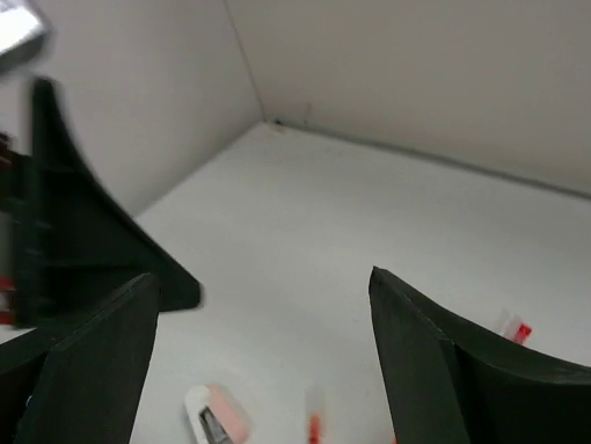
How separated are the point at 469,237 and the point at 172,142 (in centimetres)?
48.7

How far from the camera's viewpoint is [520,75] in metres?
0.51

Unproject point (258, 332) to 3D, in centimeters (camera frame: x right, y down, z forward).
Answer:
(-3.9, 11.7, 48.6)

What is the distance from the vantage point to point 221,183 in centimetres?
71.5

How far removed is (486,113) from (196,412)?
475mm

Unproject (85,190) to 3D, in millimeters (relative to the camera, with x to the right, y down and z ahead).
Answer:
(-88, -13, 188)

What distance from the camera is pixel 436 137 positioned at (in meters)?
0.64

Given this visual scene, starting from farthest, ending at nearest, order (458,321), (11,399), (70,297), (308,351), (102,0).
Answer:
1. (102,0)
2. (308,351)
3. (70,297)
4. (458,321)
5. (11,399)

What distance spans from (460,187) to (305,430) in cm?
35.9

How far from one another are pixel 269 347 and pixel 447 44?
405mm

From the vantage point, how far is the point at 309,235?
581 millimetres

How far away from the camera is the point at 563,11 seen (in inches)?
17.60

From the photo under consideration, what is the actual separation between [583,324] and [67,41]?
676 millimetres

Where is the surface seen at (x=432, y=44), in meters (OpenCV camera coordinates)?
(0.167, -0.216, 0.561)

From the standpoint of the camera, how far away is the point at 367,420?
39.2 cm

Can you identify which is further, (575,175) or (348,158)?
(348,158)

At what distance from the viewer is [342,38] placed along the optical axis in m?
0.64

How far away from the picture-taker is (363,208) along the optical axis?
60.0cm

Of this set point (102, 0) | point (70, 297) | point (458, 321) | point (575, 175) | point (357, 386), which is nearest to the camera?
point (458, 321)

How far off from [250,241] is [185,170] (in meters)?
0.26

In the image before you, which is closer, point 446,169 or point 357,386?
point 357,386

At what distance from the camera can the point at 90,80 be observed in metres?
0.63
